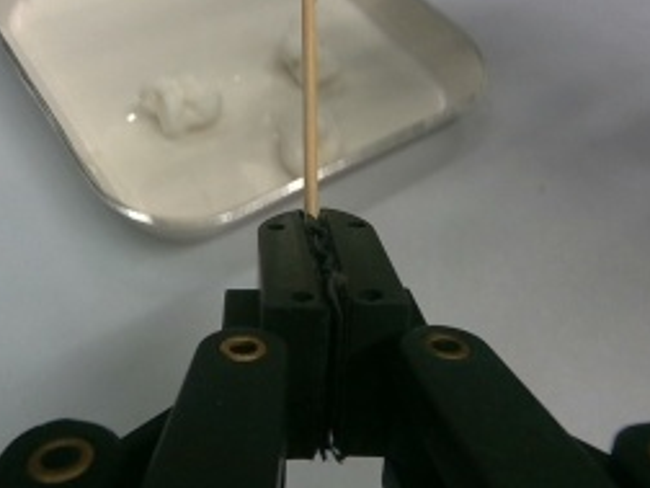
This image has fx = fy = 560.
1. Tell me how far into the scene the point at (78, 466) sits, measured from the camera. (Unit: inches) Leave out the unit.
2.2
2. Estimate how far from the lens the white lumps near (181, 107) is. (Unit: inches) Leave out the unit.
7.6
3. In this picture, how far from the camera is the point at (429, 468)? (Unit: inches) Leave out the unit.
2.7
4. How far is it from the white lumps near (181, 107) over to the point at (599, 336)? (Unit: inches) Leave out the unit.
6.1
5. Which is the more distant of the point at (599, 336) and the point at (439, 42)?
point at (439, 42)
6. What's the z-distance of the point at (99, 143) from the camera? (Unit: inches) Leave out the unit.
7.1
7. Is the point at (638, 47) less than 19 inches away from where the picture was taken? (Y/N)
Y.
